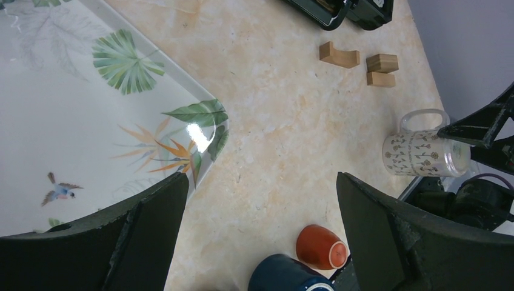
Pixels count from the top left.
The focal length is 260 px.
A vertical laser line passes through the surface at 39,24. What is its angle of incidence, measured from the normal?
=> 2 deg.
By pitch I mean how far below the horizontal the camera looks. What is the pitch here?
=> 60 deg.
